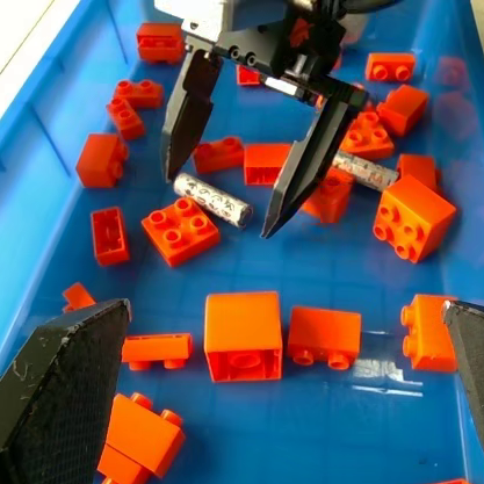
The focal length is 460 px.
Q1. Reading the image line by line, starting at the top like a page of text, which of the battery @ (231, 209) or the small orange plastic brick @ (242, 322) comes earlier?
A1. the battery

Q2. Scanning this photo from top to bottom, which do you reach first, the battery @ (231, 209) or the small orange plastic brick @ (242, 322)?
A2. the battery

